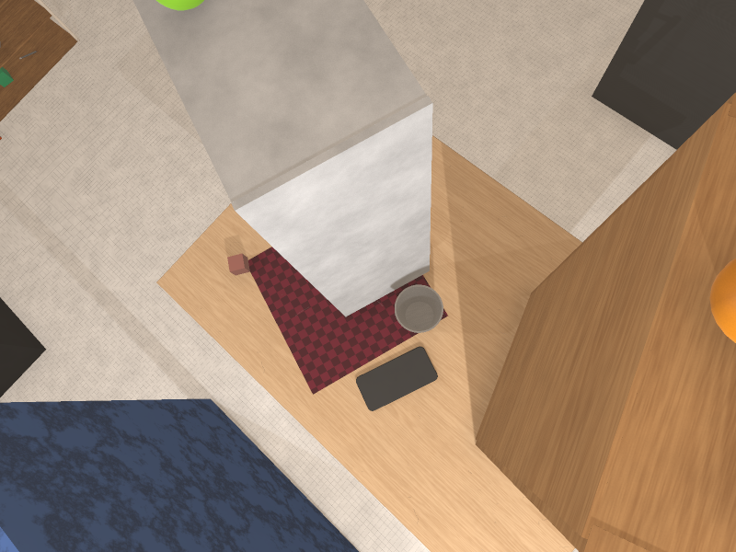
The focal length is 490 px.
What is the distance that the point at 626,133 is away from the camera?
1.835 metres

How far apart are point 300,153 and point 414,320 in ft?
1.894

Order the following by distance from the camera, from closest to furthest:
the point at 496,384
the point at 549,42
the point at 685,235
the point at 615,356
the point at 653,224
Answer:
the point at 685,235 < the point at 615,356 < the point at 653,224 < the point at 496,384 < the point at 549,42

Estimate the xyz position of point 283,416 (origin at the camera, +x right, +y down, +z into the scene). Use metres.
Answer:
(-0.299, 0.499, 1.738)

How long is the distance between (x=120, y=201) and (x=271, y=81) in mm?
1853

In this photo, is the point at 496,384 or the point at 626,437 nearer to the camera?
the point at 626,437

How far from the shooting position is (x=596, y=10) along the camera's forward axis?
6.468 ft

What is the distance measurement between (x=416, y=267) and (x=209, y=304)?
0.434 m

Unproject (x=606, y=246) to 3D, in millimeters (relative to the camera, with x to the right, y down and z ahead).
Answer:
(238, -30, 487)

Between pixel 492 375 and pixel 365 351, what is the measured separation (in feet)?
0.788

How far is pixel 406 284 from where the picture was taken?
3.146ft

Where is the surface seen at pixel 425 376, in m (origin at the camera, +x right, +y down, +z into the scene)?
(0.107, 0.187, 0.906)

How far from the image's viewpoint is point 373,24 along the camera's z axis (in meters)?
0.432

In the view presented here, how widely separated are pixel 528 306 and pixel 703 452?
0.617 m

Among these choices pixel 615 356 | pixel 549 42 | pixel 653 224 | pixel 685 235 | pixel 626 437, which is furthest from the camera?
pixel 549 42

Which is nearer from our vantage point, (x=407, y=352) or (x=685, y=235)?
(x=685, y=235)

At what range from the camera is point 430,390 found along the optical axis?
0.907m

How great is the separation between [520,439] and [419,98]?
0.362 metres

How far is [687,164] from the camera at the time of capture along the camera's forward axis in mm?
348

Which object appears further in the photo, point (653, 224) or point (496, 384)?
point (496, 384)

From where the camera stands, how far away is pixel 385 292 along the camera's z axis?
93.3 centimetres

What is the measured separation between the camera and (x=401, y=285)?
3.129 ft

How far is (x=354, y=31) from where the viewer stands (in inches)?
17.04
